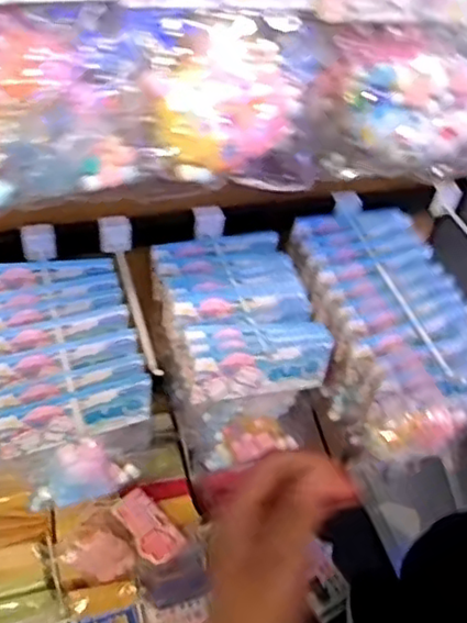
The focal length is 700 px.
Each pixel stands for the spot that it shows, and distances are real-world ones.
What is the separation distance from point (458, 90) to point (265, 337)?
26.4cm

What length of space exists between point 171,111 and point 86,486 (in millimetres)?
355

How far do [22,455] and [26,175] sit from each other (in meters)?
0.282

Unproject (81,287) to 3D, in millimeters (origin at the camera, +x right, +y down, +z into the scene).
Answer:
(-142, -22, 652)

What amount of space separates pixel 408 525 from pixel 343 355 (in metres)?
0.720

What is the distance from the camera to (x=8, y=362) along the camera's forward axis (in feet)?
1.892

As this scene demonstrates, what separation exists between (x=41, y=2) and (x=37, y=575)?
711mm

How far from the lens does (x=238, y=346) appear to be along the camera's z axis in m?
0.615

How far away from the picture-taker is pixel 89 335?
607 mm

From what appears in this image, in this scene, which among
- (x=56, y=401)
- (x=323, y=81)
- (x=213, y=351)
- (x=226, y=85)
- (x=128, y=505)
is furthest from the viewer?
(x=128, y=505)

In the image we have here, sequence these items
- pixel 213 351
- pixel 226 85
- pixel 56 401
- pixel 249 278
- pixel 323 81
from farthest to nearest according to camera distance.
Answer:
pixel 249 278 → pixel 213 351 → pixel 56 401 → pixel 323 81 → pixel 226 85

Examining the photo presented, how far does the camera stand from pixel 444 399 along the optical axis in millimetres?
656

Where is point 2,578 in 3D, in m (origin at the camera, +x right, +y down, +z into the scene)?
(-0.285, 0.329, 0.827)

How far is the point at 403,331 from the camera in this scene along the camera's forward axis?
65.9 centimetres

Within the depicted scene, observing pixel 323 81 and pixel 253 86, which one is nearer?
pixel 253 86

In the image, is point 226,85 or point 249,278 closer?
point 226,85

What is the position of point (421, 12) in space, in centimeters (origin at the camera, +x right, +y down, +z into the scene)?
(10.7, -17.1, 42.5)

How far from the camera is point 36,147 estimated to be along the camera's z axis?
370mm

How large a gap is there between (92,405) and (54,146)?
9.49 inches

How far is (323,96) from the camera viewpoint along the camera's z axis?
0.477 m

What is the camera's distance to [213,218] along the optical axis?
0.713 m

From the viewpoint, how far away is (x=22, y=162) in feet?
1.206

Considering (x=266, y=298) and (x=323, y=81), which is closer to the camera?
(x=323, y=81)
